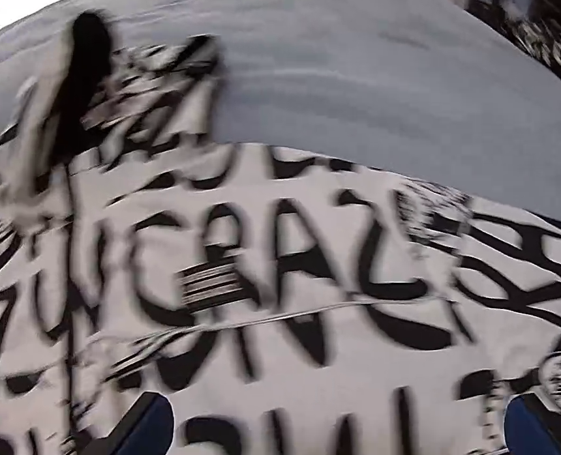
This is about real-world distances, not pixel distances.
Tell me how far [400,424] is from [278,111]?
29.5 cm

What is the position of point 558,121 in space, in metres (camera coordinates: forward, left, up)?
(0.344, -0.288, 0.125)

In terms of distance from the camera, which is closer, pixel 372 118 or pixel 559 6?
pixel 372 118

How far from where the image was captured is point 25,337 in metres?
0.24

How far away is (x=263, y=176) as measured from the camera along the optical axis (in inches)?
12.43

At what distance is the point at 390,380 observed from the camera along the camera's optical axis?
0.626ft

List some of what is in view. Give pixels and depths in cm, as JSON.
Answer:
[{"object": "large white garment", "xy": [312, 298], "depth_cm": 23.0}, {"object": "blue-grey bed sheet", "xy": [370, 57], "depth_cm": 43.2}, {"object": "black cuff", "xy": [87, 43], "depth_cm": 31.8}]

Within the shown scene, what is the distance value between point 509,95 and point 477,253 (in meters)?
0.24

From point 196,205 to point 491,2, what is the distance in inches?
39.69

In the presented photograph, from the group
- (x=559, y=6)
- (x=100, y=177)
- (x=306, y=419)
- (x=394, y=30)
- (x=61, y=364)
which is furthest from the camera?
(x=559, y=6)

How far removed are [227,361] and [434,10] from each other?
584 mm

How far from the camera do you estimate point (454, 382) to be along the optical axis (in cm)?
18.2

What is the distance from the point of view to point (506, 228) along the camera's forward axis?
0.26 meters

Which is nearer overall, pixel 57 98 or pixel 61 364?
pixel 61 364

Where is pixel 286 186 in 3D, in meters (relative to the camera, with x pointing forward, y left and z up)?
(0.305, -0.004, 0.031)

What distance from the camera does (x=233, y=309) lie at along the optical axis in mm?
233

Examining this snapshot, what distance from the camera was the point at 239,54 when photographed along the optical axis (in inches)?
18.04

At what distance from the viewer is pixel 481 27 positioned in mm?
496
